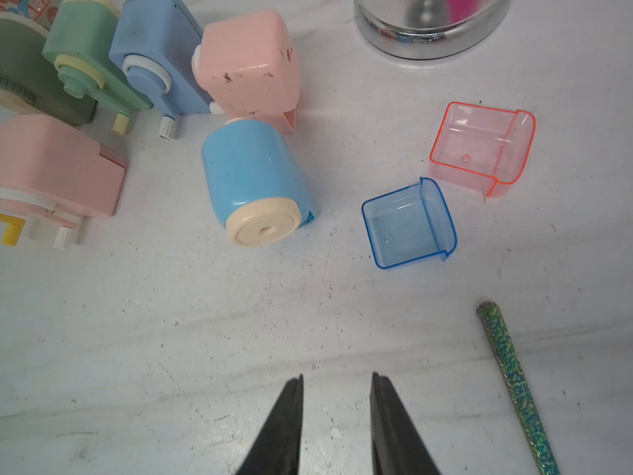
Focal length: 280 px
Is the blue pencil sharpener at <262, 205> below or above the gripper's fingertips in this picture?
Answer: Above
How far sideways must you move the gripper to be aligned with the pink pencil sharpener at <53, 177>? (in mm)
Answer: Left: 232 millimetres
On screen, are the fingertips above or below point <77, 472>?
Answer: Above
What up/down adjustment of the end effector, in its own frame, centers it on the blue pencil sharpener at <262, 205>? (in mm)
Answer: Up: 26 millimetres
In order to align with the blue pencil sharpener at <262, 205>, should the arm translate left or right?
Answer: Left
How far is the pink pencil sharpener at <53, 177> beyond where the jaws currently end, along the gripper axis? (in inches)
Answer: 6.2 inches
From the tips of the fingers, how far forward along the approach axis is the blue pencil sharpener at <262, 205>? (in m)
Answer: 0.095 metres
